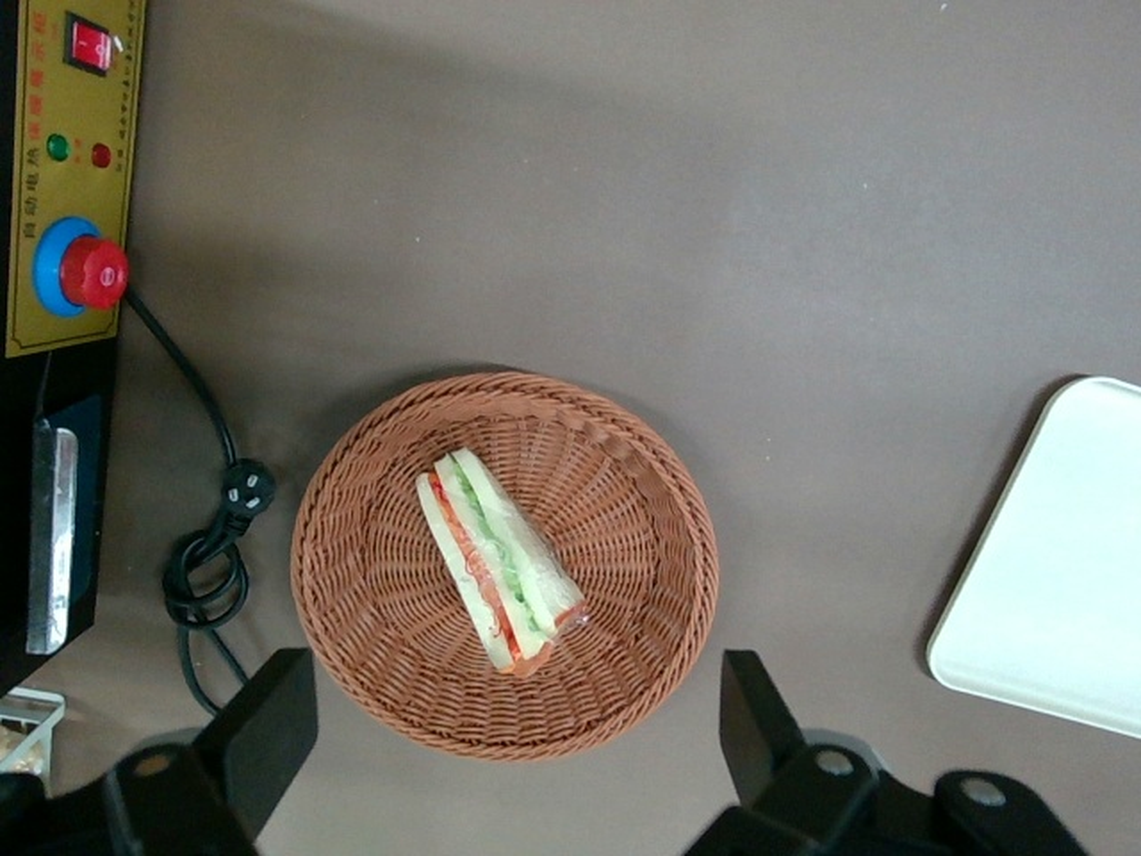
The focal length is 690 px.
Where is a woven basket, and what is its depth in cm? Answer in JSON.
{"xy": [624, 698], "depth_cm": 51.3}
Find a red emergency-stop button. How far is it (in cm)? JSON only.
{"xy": [90, 271], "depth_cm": 39.3}
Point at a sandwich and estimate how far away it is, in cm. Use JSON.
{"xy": [496, 559], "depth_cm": 43.1}
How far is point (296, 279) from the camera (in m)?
0.472
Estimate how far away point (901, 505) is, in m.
0.522
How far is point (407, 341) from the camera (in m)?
0.485
